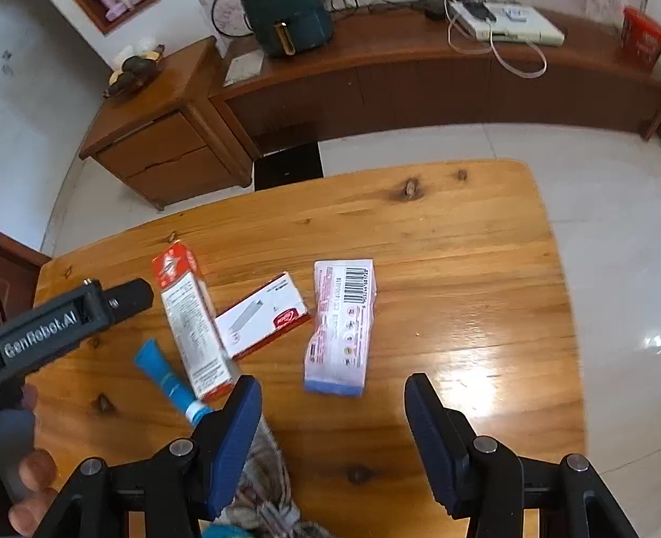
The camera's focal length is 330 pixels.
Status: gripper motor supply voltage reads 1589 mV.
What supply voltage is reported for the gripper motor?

The reported gripper motor supply voltage is 1589 mV.

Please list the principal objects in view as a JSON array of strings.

["wooden table", "red and white boxes", "pink and white packet", "blue tube", "checked cloth item", "black gripper jaws", "wooden cabinet with drawers", "dark green appliance", "white device with cable", "red container"]

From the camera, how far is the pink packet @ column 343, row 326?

Approximately 21.1 centimeters

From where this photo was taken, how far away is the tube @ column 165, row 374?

Approximately 24.3 centimeters

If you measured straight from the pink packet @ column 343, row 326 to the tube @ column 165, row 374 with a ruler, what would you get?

Approximately 16.0 centimeters

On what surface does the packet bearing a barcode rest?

The packet bearing a barcode rests on the wooden table.

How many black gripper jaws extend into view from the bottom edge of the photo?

Two gripper jaws

